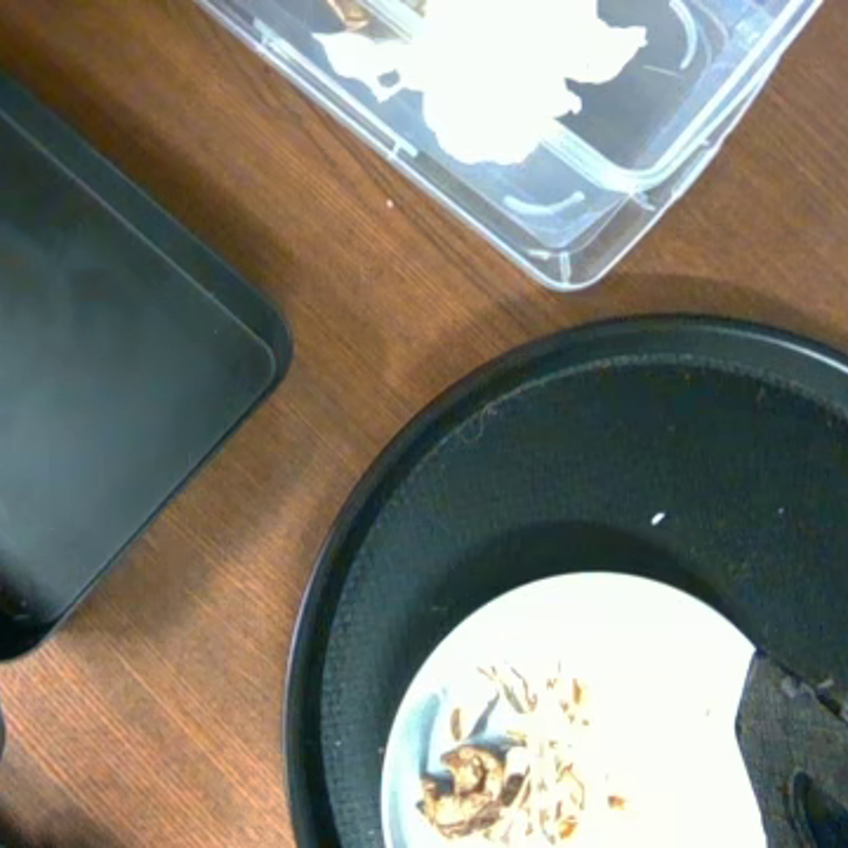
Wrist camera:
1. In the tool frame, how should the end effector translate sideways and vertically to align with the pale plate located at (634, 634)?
117 mm to the right, then 165 mm down
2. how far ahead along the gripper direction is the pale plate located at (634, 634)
roughly 198 mm
